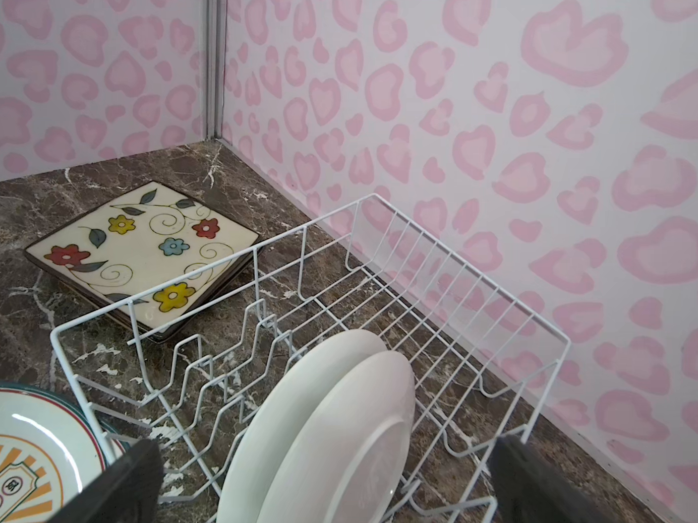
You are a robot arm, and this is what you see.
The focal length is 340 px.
**Under 30 centimeters from the camera, the surface at x=443, y=65?
A. No
B. Yes**
A

**Tell me how much more distant the surface at x=426, y=69 is than the surface at x=282, y=453.
A. 26.7 centimeters
B. 15.8 centimeters**
A

**For this image, determine the depth of the surface at x=406, y=345.
A. 30.0 centimeters
B. 88.0 centimeters
C. 51.4 centimeters**
C

**Distance of the surface at x=176, y=339 from camera < 70 centimeters?
A. No
B. Yes**
B

**how far between the surface at x=443, y=65 and the surface at x=59, y=101
A. 44.8 centimeters
B. 63.0 centimeters**
B

**distance camera the surface at x=59, y=101
A. 27.9 centimeters
B. 14.1 centimeters
C. 54.9 centimeters**
C

**The surface at x=629, y=97 is how far from the camera?
A. 36.8 centimeters
B. 17.2 centimeters**
A

